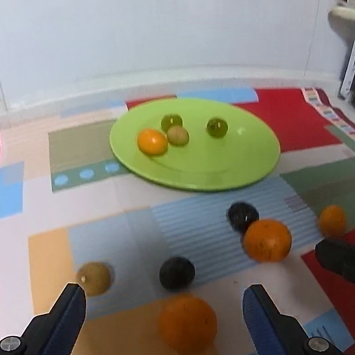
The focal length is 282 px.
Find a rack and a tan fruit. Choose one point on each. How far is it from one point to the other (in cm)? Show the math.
Rack: at (350, 70), depth ≈ 47.3 cm
Tan fruit: at (95, 277), depth ≈ 20.0 cm
Difference across the image ≈ 60.6 cm
Depth difference = 47.3 - 20.0 = 27.3 cm
Total distance = sqrt(difference across the image^2 + depth difference^2) = sqrt(60.6^2 + 27.3^2) = 66.5 cm
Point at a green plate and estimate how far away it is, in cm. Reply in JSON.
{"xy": [240, 175], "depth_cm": 29.5}
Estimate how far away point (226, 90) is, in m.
0.454
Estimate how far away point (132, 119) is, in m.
0.370
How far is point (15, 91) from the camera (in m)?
0.351
